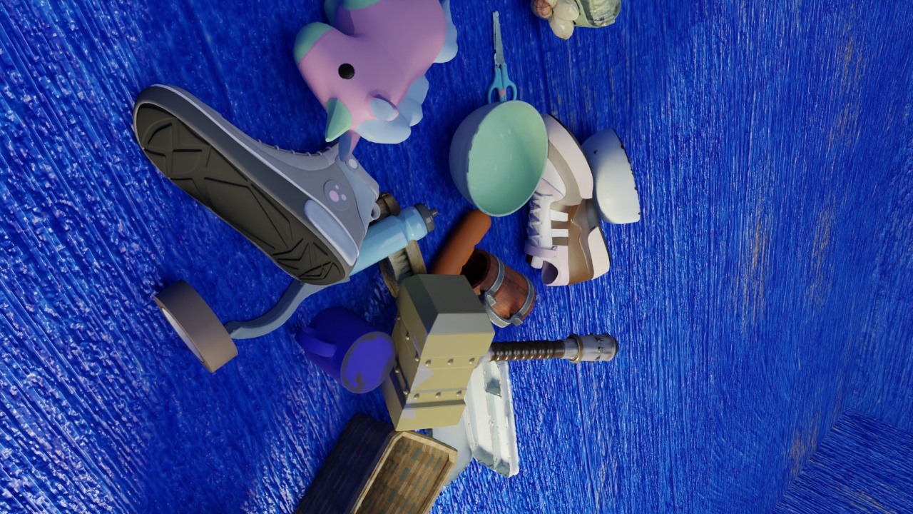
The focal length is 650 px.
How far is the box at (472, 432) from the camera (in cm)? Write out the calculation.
Edge pixels: (504, 361), (504, 476)
True size ≈ 17.0 cm
Size in the image = 476 − 361 = 115 px
Distance = focal length × true size / size in the image = 650 × 17.0 / 115 = 96.1 cm
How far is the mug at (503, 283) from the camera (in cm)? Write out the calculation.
Edge pixels: (462, 267), (529, 313)
True size ≈ 11.7 cm
Size in the image = √((529 − 462)² + (313 − 267)²) = 81 px
Distance = focal length × true size / size in the image = 650 × 11.7 / 81 = 93.9 cm
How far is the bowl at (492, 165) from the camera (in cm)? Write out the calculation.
Edge pixels: (498, 102), (498, 216)
True size ≈ 15.1 cm
Size in the image = 216 − 102 = 114 px
Distance = focal length × true size / size in the image = 650 × 15.1 / 114 = 86.1 cm
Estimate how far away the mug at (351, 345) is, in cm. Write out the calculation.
Edge pixels: (312, 318), (386, 377)
True size ≈ 11.3 cm
Size in the image = √((386 − 312)² + (377 − 318)²) = 95 px
Distance = focal length × true size / size in the image = 650 × 11.3 / 95 = 77.3 cm
